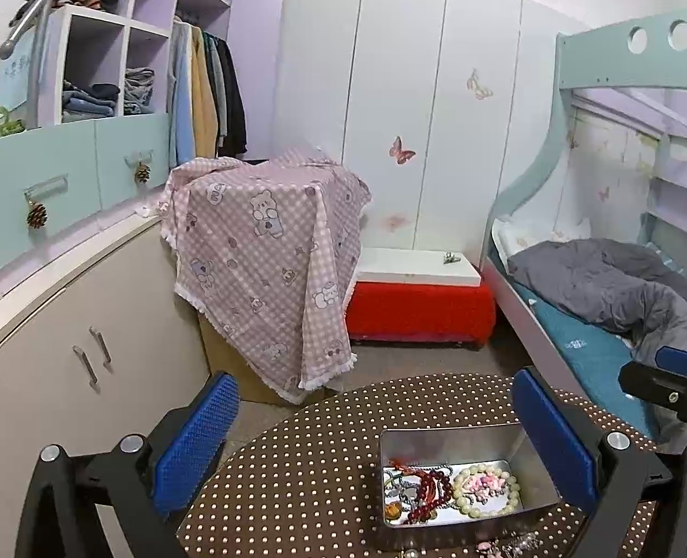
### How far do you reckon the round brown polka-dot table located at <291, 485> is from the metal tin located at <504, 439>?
My estimate is 20.5 centimeters.

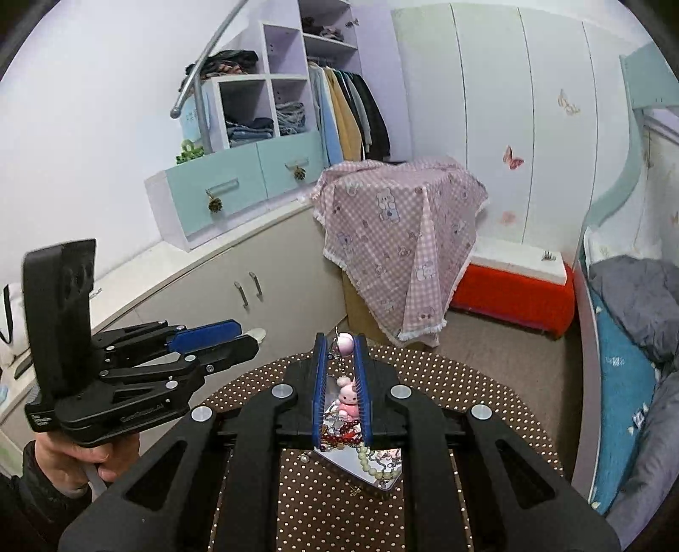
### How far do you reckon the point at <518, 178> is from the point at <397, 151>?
My estimate is 72.8 centimeters.

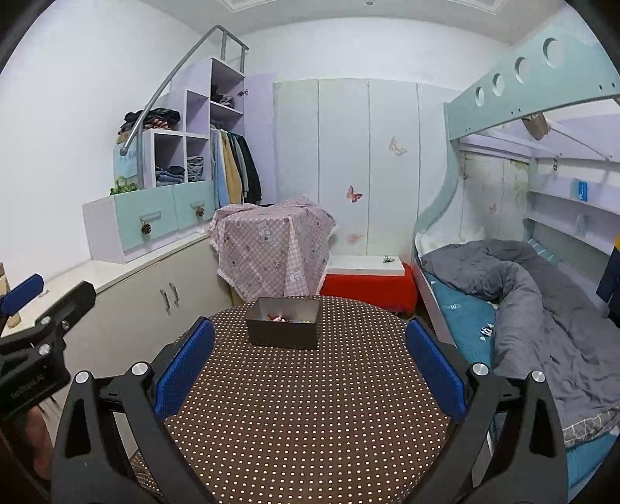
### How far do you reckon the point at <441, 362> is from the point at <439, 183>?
My estimate is 190.4 centimeters.

